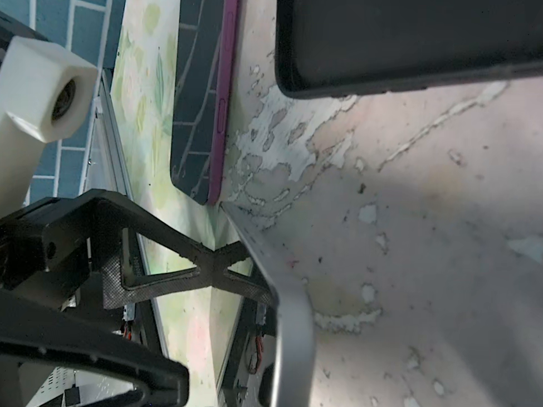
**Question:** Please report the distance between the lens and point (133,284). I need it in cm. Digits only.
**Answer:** 19.5

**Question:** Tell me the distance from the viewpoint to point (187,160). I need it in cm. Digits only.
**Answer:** 24.1

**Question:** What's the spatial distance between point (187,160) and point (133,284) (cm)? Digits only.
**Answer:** 8.3

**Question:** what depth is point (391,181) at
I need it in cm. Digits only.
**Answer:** 12.5

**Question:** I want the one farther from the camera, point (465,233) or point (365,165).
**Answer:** point (365,165)

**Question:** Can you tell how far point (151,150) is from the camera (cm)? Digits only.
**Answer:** 33.4

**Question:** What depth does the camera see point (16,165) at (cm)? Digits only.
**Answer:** 14.2

